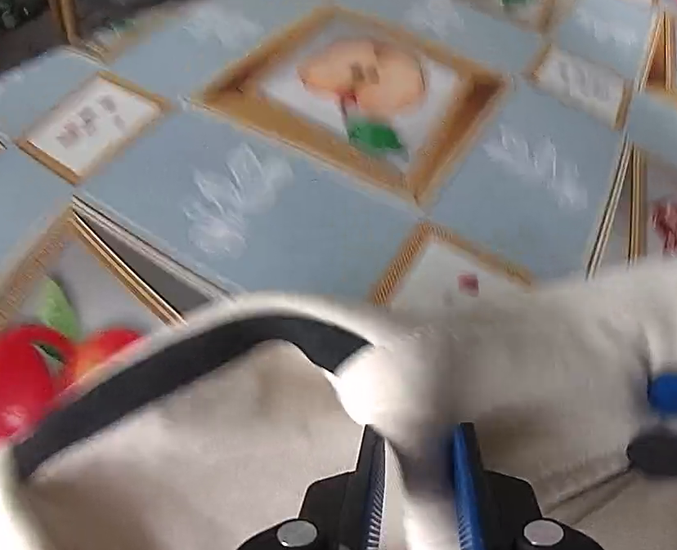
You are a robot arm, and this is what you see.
Is the gap between the camera and the point at <441, 421> smaller than 0.21 m?
yes
Which is farther out, the point at <257, 460> or the point at <455, 507>?
point at <257, 460>
How far is the point at <313, 491> from where the picture was taken? (in m) Number only.
0.091
Give me the direct distance from the point at <311, 204> to the point at <455, 507>. (in m) Number only.
0.133
Where along the depth axis is the point at <311, 204>, counting from the camera? (in m) Number only.
0.207
Compute the depth of the point at <570, 525> in camera coordinates. (in m) Number only.
0.123
What's the camera's distance to the point at <43, 87>? (in m) Number only.
0.249
